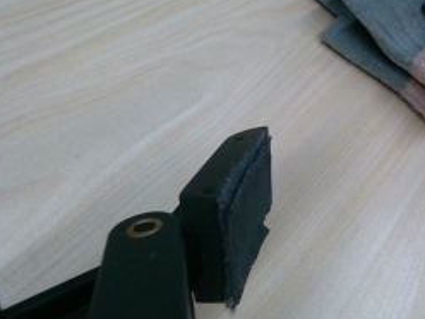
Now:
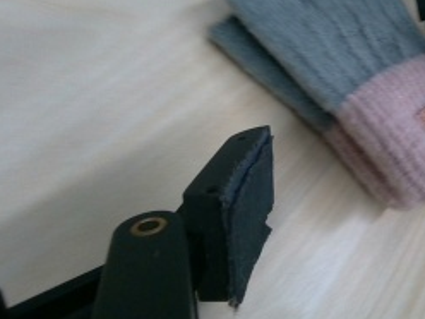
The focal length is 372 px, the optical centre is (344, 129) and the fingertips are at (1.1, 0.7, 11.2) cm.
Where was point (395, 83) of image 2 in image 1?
out of view
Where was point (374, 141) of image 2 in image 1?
out of view
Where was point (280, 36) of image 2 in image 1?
[375, 19]
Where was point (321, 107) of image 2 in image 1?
[400, 66]
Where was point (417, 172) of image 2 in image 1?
out of view
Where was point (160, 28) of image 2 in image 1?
[295, 38]
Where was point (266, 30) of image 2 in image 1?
[366, 15]
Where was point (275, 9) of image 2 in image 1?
[371, 0]
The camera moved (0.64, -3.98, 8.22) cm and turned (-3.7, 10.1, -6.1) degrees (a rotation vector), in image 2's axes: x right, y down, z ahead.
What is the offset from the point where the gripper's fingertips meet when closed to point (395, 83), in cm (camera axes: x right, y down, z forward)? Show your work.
In image 1: out of view, so can't triangulate
Estimated depth ≈ 17.4 cm
Right of the camera = (x - centre x) × depth / focal length = (395 - 344) × 17.4 / 372 = 2.4 cm
Down from the camera = (y - centre y) × depth / focal length = (83 - 129) × 17.4 / 372 = -2.2 cm
From the fingertips = (right, down, depth) - fingertips = (2.4, -2.2, 17.4) - (1.1, 0.7, 11.2) = (1.3, -2.9, 6.2) cm
If I closed now, would that point be between the fingertips? no
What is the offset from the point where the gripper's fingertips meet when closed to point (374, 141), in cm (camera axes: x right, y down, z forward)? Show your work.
In image 1: out of view, so can't triangulate
Estimated depth ≈ 15.6 cm
Right of the camera = (x - centre x) × depth / focal length = (374 - 344) × 15.6 / 372 = 1.3 cm
Down from the camera = (y - centre y) × depth / focal length = (141 - 129) × 15.6 / 372 = 0.5 cm
From the fingertips = (right, down, depth) - fingertips = (1.3, 0.5, 15.6) - (1.1, 0.7, 11.2) = (0.2, -0.2, 4.4) cm
If I closed now, would that point be between the fingertips? no
